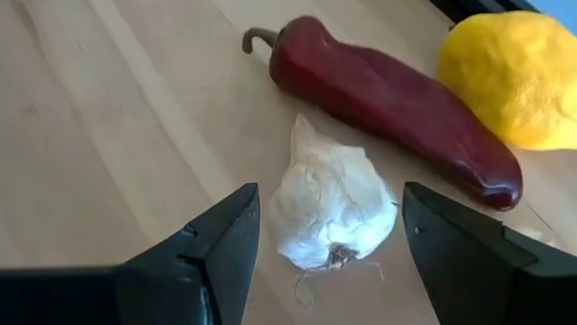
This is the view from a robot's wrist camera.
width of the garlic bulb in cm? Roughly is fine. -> About 4 centimetres, judging by the image.
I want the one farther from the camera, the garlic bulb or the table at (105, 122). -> It would be the table.
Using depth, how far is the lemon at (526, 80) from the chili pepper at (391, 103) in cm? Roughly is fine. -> They're about 5 centimetres apart.
